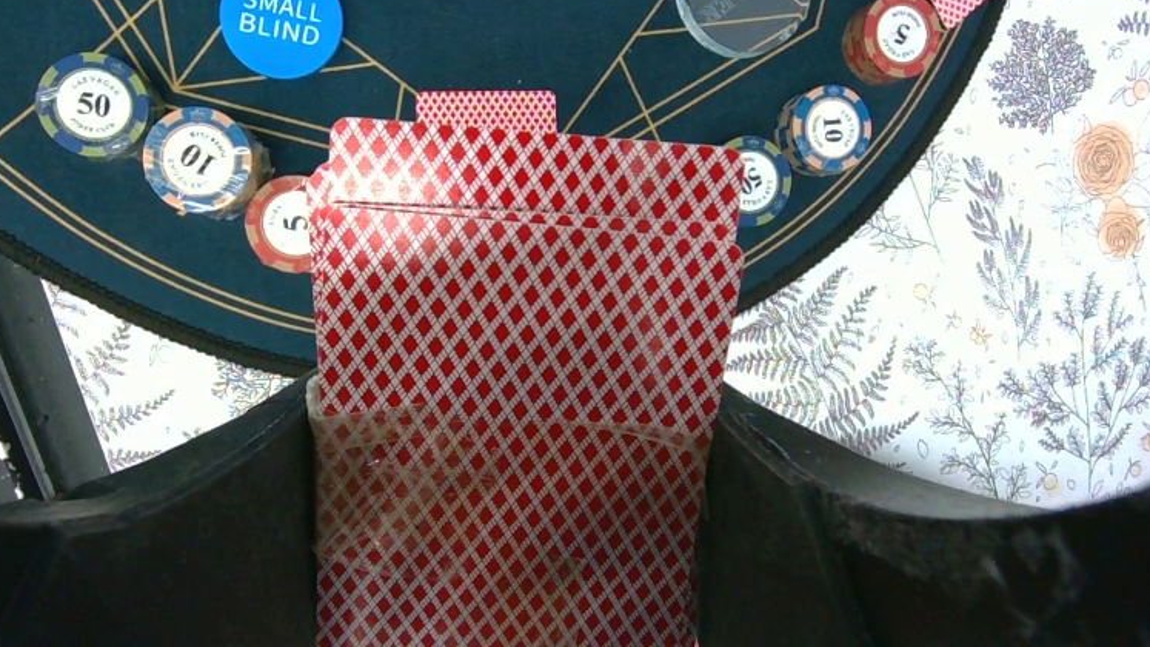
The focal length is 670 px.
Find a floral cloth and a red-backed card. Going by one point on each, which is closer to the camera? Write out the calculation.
Floral cloth: pixel (956, 350), depth ~ 34.8 cm
Red-backed card: pixel (485, 108), depth ~ 29.9 cm
Depths: 29.9 < 34.8
Answer: red-backed card
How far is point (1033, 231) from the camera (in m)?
0.35
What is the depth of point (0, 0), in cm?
26.2
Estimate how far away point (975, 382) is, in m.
0.35
